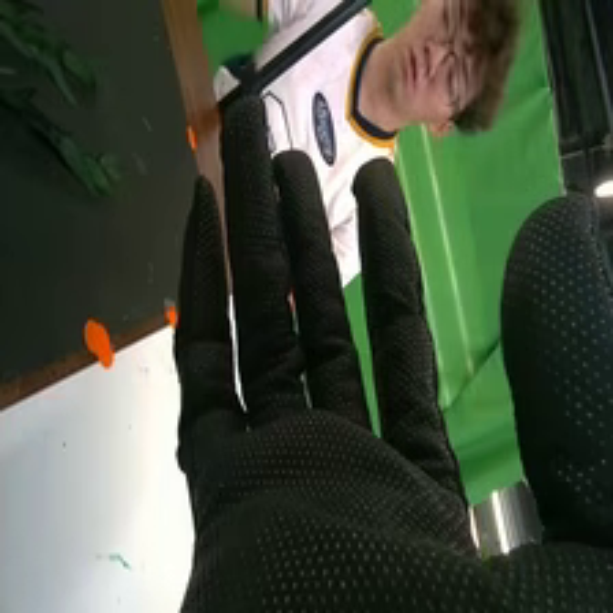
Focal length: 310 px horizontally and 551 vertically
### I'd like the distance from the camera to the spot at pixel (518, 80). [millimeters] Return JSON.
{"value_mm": 1188}

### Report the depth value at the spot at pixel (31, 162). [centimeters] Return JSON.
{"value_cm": 18.2}

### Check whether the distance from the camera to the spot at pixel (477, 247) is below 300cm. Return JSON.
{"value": true}

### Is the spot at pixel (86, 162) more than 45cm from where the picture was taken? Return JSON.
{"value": false}

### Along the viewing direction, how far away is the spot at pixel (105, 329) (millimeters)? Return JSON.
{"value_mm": 208}

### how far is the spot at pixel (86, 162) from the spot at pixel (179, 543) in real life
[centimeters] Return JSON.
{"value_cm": 16.9}

